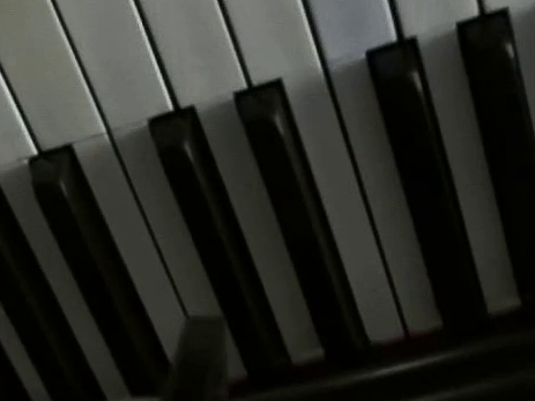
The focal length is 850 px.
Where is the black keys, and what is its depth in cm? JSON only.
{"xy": [428, 183], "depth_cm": 25.8}
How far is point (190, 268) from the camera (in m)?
0.277
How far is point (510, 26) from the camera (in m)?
0.239
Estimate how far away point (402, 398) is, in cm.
26.1
